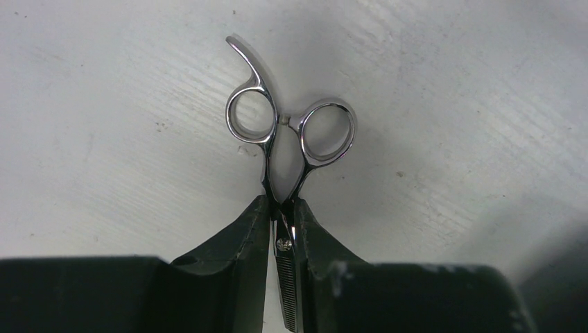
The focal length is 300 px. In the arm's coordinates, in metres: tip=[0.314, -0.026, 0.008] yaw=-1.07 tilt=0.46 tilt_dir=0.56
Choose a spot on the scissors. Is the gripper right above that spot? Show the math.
Scissors: at (258, 84)
Going straight down, the gripper lands at: (282, 204)
Error right in the picture ≈ -0.009 m
Error up in the picture ≈ 0.058 m
Picture right, in the arm's axes = (cos(yaw), sin(yaw)) = (cos(-1.07), sin(-1.07)) = (0.480, -0.877)
Picture up, in the arm's axes = (-sin(yaw), cos(yaw)) = (0.877, 0.480)
Move = error right × picture right + error up × picture up = -0.009 × (0.480, -0.877) + 0.058 × (0.877, 0.480) = (0.047, 0.036) m
Goal = tip + move = (0.314, -0.026) + (0.047, 0.036) = (0.361, 0.010) m
Distance to move = √(0.047² + 0.036²) = 0.059 m
Lined up (within 0.02 m)? 0.059 ≥ 0.02, so no
